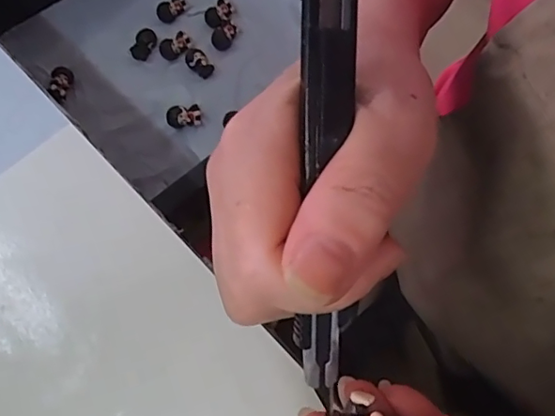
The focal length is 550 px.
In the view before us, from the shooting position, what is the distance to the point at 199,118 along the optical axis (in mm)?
622

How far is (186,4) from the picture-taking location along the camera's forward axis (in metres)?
0.686

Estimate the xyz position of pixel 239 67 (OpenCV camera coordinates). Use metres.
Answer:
(-0.045, -0.169, 0.650)

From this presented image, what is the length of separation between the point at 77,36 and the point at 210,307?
21.90 inches

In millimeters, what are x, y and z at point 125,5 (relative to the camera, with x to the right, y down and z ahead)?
(-196, -261, 695)

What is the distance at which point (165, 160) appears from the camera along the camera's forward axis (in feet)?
2.012

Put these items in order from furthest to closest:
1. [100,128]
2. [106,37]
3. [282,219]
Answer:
[106,37] > [100,128] > [282,219]

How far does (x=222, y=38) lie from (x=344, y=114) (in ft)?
1.814

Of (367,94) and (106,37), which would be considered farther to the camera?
(106,37)

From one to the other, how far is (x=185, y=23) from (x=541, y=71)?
22.01 inches

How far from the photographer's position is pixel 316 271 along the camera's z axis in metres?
0.129

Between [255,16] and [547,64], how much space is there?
1.776 feet

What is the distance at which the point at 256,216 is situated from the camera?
142 millimetres

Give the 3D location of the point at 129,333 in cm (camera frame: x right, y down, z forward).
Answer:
(-6.3, 5.3, 23.3)

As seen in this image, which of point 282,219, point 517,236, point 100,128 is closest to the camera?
point 282,219

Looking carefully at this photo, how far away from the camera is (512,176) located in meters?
0.207

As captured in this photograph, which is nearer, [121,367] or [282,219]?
[282,219]

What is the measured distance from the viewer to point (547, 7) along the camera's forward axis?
0.190 metres

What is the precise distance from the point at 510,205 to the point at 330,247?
4.35 inches

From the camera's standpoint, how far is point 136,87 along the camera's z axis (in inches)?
25.66

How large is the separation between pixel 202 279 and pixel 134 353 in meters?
0.042

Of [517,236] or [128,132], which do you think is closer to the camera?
[517,236]

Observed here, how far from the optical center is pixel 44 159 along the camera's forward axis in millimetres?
271
